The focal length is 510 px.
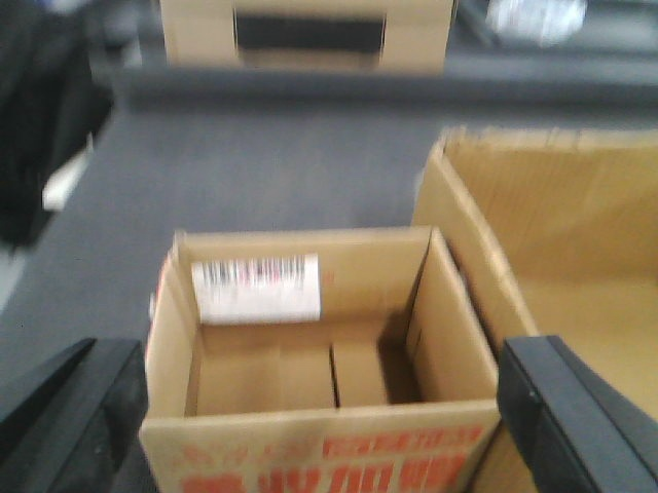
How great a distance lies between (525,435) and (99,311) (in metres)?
0.50

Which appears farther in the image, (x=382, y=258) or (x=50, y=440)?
(x=382, y=258)

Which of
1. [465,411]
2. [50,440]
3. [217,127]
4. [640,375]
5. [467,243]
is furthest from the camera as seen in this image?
[217,127]

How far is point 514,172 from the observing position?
1.539 ft

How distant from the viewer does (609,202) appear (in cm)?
50.7

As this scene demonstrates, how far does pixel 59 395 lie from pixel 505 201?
0.47m

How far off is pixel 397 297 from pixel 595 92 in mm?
635

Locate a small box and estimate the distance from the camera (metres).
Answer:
(309, 451), 0.267 metres

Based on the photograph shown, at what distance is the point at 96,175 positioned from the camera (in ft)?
2.28

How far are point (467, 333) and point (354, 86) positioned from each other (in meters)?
0.58

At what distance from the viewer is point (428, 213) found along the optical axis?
1.486ft

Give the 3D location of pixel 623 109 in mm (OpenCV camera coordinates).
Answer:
(513, -191, 859)

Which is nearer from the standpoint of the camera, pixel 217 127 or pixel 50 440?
pixel 50 440

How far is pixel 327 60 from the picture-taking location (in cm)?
81.4

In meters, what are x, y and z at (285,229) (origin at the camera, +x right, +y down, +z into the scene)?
(-0.040, 0.008, 0.633)

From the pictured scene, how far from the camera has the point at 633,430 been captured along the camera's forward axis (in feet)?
0.24

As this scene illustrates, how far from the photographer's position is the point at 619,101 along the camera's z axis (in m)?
0.86

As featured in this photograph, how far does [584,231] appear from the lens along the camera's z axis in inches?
20.89
